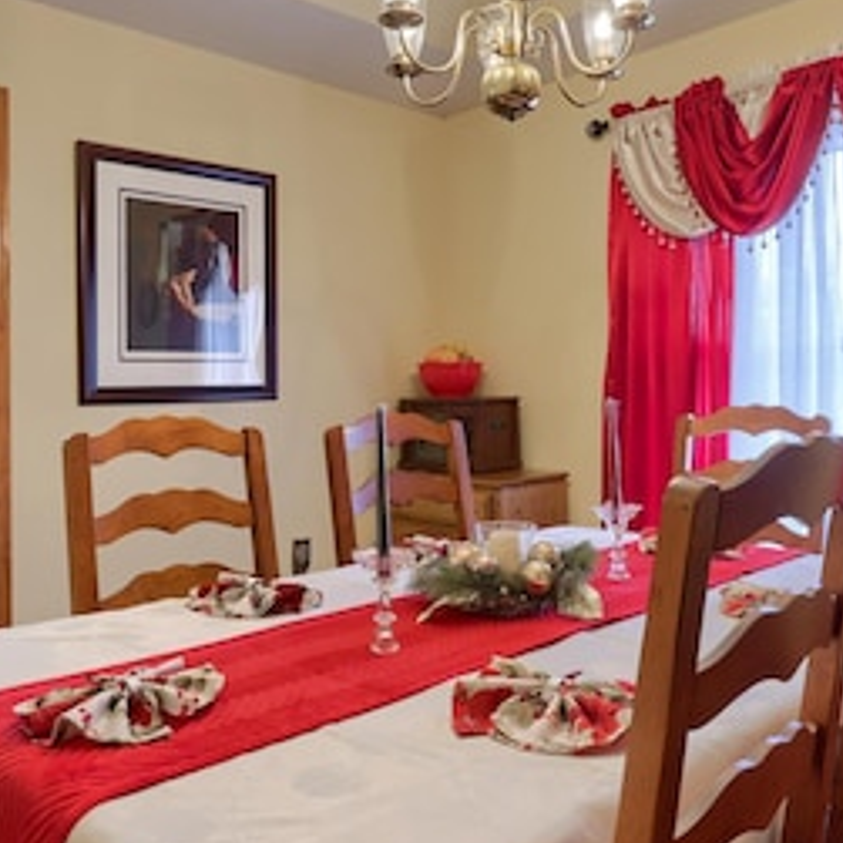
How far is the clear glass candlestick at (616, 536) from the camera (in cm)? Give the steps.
Edge pixels: (617, 499), (618, 582)
Real span ≈ 17.7 cm
Apparent span = √((618 − 617)² + (582 − 499)²) = 83 px
Focal length ≈ 900 px
Distance from the camera = focal length × real span ÷ apparent span = 900 × 17.7 ÷ 83 = 191.9 cm
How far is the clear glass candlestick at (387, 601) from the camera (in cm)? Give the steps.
Edge pixels: (377, 548), (390, 655)
Real span ≈ 16.8 cm
Apparent span = √((390 − 377)² + (655 − 548)²) = 108 px
Distance from the camera = focal length × real span ÷ apparent span = 900 × 16.8 ÷ 108 = 140.0 cm
